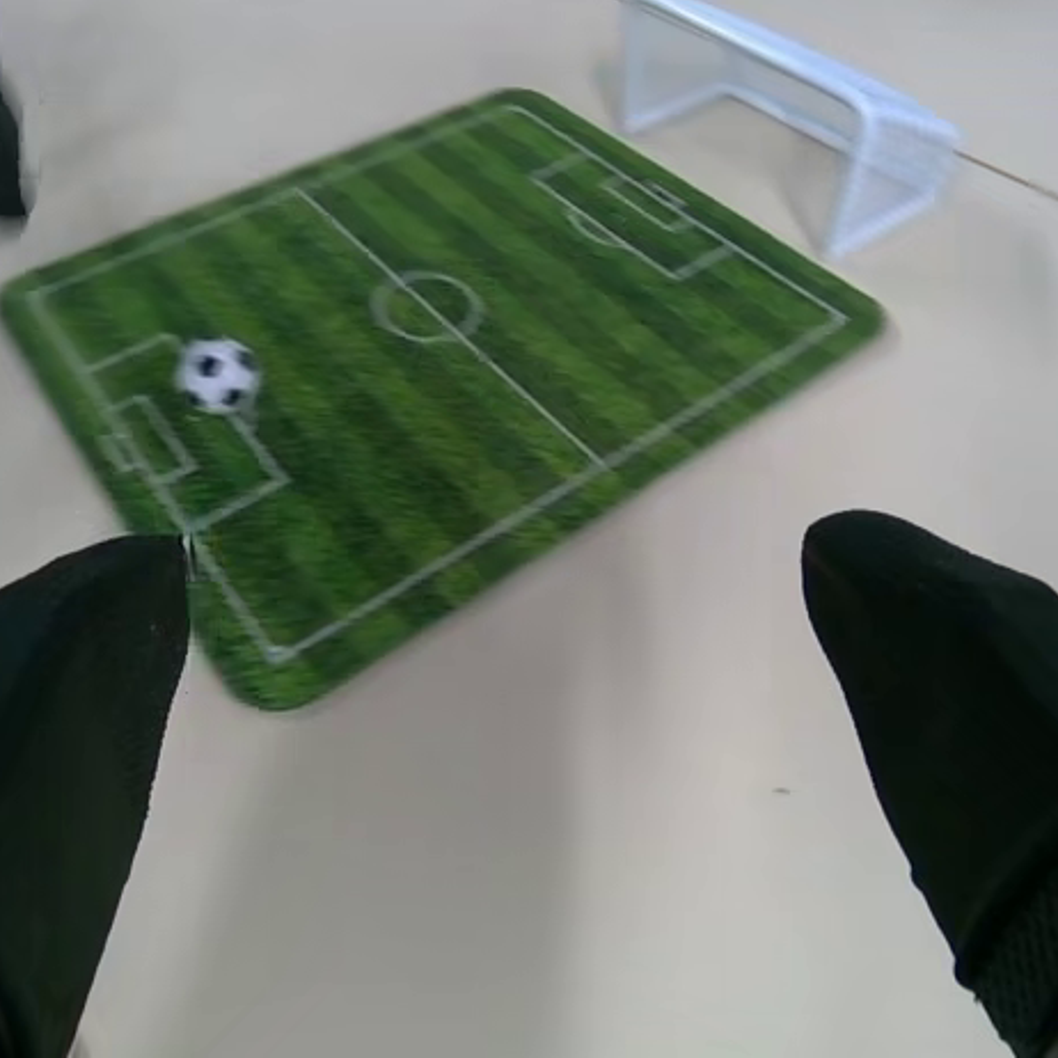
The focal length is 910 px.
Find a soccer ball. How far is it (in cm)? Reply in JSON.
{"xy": [216, 376], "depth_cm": 27.3}
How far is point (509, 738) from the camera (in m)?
0.205
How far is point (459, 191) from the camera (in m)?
0.344
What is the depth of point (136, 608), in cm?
8.3
